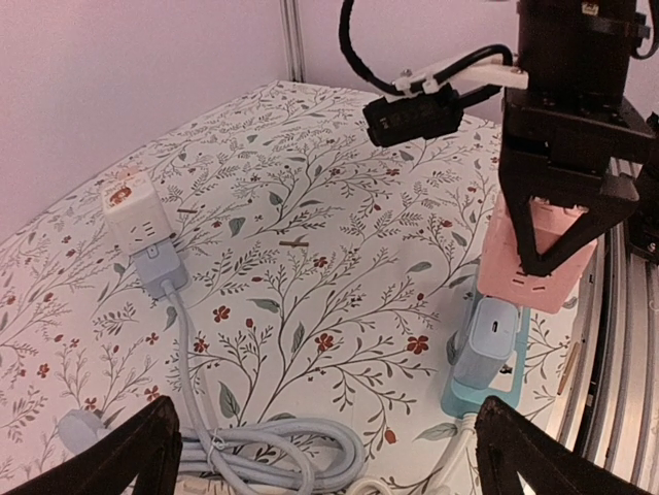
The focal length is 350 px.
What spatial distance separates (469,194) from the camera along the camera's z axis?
1.314 feet

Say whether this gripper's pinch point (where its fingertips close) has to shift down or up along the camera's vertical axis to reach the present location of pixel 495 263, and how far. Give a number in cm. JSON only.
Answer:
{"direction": "up", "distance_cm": 4.0}

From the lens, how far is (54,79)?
1.304 feet

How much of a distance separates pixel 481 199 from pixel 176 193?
0.396 m

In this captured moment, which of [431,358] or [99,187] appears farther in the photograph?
[99,187]

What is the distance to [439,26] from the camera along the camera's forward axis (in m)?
0.561

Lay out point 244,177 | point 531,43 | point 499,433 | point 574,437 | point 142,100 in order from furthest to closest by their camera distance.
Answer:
point 142,100, point 244,177, point 574,437, point 531,43, point 499,433

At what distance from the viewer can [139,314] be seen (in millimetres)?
299

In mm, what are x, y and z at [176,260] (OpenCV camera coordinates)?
(-142, 17, 312)

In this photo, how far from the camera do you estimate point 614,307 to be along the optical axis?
0.860ft

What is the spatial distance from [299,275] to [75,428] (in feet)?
0.763

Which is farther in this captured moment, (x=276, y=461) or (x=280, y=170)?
(x=280, y=170)

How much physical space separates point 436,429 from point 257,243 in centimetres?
24.5

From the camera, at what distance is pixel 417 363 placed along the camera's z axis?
249 mm

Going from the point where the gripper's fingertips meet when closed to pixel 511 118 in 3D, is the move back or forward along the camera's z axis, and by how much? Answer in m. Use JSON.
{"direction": "forward", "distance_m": 0.027}

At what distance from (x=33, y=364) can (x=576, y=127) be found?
1.474 feet

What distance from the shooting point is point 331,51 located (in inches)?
29.30

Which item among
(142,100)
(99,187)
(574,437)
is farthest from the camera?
(142,100)

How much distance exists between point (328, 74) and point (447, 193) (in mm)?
539

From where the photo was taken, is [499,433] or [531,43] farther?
[531,43]

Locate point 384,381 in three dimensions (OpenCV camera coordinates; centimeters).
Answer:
(4.2, 10.2, 24.2)

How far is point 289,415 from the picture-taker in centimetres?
22.7

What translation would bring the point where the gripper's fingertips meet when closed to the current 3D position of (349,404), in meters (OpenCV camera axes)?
(0.016, 0.062, 0.137)

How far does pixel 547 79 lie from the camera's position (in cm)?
12.1

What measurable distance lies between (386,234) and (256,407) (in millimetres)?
211

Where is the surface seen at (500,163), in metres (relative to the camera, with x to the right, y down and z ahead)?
(0.072, -0.033, 0.132)

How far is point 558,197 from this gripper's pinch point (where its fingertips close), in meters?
0.127
